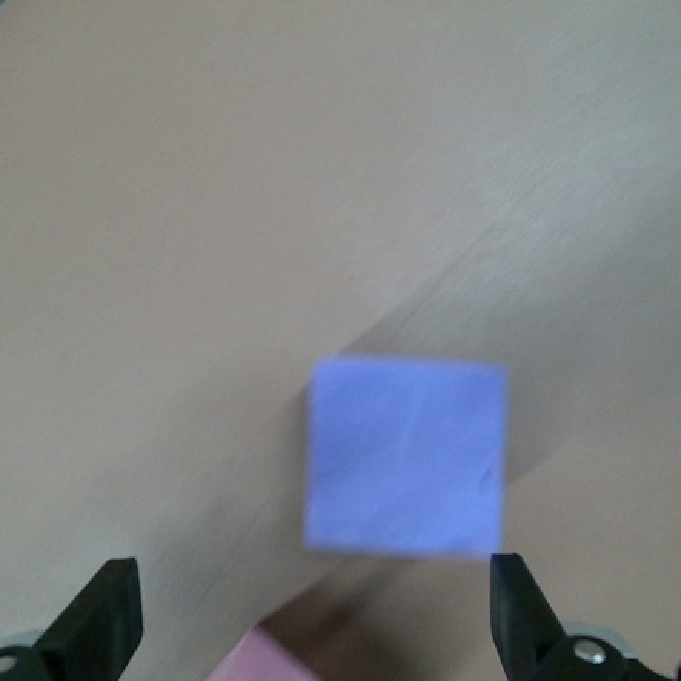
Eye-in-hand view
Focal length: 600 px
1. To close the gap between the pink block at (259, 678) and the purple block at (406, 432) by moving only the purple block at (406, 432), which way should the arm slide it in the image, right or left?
Left
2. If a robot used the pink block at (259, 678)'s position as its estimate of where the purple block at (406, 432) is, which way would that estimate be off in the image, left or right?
Left
